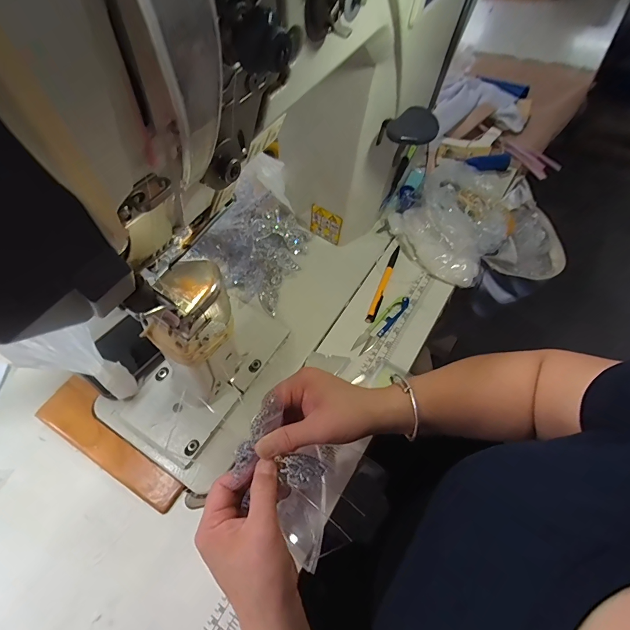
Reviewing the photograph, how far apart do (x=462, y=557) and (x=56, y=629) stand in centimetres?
37.1

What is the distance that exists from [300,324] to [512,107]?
0.59 m

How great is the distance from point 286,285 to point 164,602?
37.0 cm

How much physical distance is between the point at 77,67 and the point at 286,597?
1.050 feet

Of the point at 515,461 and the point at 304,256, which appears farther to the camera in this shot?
the point at 304,256

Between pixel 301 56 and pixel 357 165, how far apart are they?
0.764ft

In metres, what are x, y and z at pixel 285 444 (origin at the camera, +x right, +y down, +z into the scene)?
(-0.024, 0.105, 0.301)

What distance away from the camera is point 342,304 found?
0.53 meters

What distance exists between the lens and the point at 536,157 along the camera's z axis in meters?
0.66

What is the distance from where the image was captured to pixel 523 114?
2.353 ft

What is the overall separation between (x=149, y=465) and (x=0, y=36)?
1.302ft

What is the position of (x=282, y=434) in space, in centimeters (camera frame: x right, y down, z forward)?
(-2.7, 9.8, 30.3)

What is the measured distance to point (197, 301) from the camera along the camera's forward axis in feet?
0.98

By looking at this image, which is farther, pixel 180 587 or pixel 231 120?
pixel 180 587

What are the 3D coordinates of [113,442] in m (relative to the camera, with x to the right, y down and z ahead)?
(-0.223, 0.141, 0.409)

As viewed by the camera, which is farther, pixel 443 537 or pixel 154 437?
pixel 154 437

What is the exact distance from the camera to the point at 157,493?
390mm

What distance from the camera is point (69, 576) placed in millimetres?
361

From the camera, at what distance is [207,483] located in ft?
1.31

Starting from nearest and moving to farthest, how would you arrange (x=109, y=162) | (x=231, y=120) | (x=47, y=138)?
(x=47, y=138) < (x=109, y=162) < (x=231, y=120)

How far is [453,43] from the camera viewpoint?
0.43 meters

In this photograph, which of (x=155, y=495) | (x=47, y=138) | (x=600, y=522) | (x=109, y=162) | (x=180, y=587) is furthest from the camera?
(x=155, y=495)

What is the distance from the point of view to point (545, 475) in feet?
0.85
